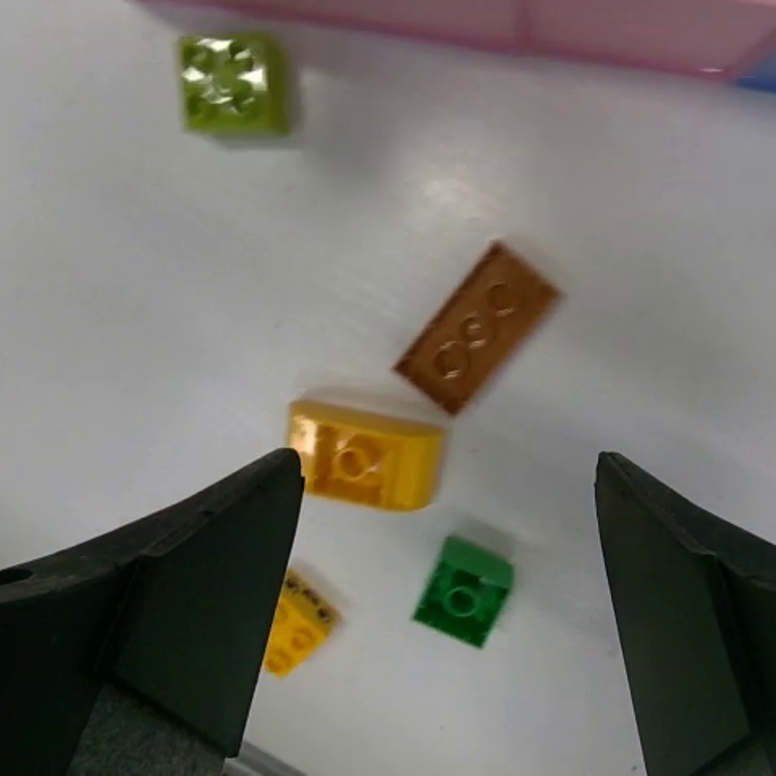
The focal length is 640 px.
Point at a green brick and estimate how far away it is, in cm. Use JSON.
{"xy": [472, 581], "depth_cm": 25.4}
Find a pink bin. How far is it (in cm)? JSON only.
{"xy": [712, 39], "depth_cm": 18.4}
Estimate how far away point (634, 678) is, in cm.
11.4
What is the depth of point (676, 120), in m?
0.23
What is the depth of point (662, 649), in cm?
9.7
